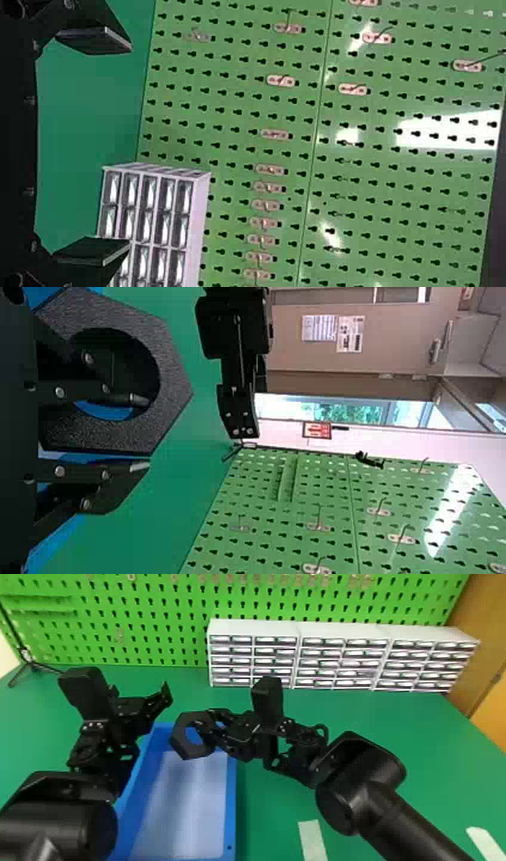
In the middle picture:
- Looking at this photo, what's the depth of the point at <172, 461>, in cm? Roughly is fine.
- around 66 centimetres
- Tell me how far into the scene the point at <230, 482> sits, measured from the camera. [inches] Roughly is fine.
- around 41 inches
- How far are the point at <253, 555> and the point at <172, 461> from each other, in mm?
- around 378 millimetres
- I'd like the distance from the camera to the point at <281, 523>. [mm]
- around 870 millimetres
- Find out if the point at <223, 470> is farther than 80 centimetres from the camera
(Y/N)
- Y
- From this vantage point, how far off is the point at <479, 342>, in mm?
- around 2347 millimetres
